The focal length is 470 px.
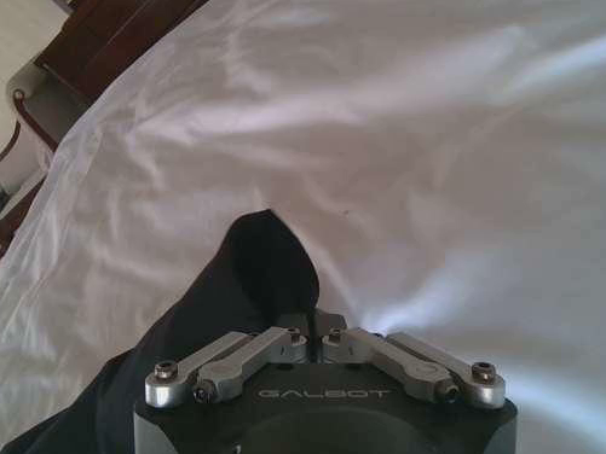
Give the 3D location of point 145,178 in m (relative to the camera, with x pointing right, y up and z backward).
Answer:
(-0.227, 0.071, -0.672)

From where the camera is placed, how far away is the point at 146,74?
1.16 metres

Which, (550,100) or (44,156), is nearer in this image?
(550,100)

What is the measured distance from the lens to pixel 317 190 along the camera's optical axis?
1.264 ft

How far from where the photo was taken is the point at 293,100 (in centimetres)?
48.0

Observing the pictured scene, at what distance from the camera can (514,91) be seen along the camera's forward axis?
29.3cm

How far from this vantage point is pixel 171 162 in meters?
0.64

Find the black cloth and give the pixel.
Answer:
(259, 263)

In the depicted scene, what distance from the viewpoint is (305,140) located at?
0.45m

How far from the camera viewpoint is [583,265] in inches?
7.84

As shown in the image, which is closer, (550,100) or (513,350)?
(513,350)

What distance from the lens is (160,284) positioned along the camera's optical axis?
1.559ft

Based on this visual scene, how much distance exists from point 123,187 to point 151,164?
6.4 centimetres

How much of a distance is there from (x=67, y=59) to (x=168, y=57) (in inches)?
83.70

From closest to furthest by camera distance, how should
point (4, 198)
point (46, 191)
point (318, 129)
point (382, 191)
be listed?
point (382, 191)
point (318, 129)
point (46, 191)
point (4, 198)

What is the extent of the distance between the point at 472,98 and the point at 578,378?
0.658ft

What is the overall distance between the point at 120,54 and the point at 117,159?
2295mm

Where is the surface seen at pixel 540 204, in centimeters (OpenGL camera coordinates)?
(11.3, 1.1, -23.0)
